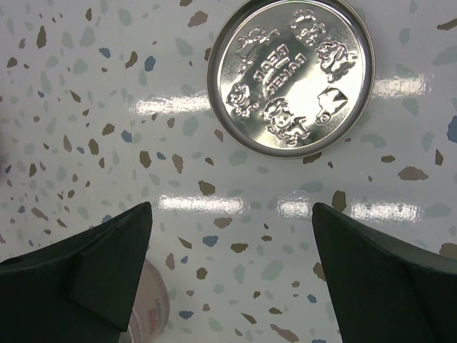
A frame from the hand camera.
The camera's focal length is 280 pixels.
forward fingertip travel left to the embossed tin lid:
0.142 m
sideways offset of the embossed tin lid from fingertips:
0.050 m right
